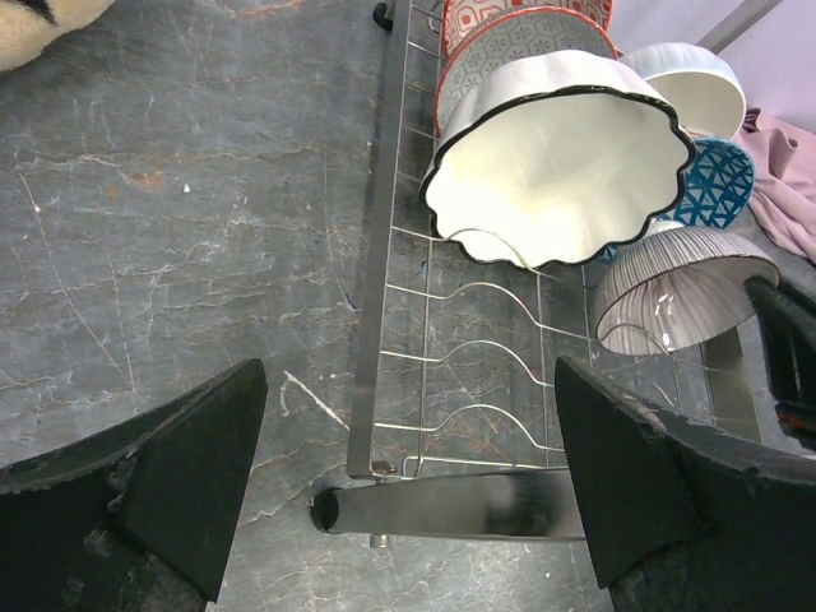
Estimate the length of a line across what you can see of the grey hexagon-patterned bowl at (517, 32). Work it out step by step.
True size ~ 9.5 cm
Edge pixels: (439, 85), (591, 21)
Size in pixels = sqrt((591 - 439)**2 + (85 - 21)**2) = 165 px
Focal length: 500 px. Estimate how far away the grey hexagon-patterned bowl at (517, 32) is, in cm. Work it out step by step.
Depth = focal length * true size / size in pixels = 500 * 9.5 / 165 = 28.8 cm
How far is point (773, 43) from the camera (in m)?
0.54
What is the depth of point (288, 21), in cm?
36.8
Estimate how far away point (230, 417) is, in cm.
11.9
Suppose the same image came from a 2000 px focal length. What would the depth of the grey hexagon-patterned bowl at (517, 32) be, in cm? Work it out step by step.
Depth = focal length * true size / size in pixels = 2000 * 9.5 / 165 = 115.2 cm
